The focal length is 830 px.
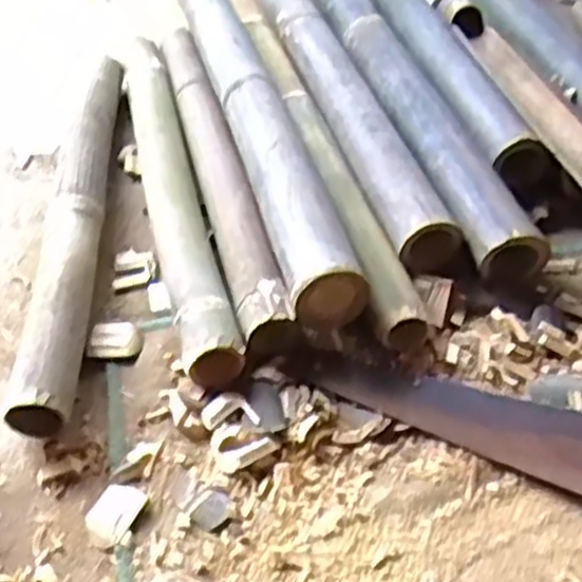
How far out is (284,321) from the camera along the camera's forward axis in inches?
31.36

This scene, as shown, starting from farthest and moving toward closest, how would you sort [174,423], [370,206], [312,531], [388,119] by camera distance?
1. [388,119]
2. [370,206]
3. [174,423]
4. [312,531]

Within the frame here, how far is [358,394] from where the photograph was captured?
2.571 ft

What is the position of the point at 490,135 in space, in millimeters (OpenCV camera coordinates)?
(231, -180, 960)

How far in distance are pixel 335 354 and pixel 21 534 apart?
32.7 cm

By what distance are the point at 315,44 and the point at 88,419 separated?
62.7 cm

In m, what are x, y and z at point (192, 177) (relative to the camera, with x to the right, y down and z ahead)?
(-0.119, -0.136, 0.989)

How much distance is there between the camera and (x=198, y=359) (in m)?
0.780

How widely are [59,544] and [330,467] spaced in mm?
243

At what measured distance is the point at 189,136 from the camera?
3.402ft

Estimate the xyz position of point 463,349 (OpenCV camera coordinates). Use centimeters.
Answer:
(16.9, 5.7, 82.0)

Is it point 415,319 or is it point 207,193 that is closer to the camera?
point 415,319

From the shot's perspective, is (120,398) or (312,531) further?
(120,398)

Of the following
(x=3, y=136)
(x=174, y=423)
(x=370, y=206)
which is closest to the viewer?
(x=174, y=423)

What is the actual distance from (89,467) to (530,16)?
2.785 ft

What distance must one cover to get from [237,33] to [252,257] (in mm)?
408

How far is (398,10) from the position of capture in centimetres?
119.4

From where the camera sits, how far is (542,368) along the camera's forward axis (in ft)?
2.623

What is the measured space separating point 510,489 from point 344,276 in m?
0.235

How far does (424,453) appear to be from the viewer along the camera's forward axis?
746mm

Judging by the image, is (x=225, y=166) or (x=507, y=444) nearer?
(x=507, y=444)

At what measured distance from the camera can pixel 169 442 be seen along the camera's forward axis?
2.528 feet

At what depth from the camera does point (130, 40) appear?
4.019ft
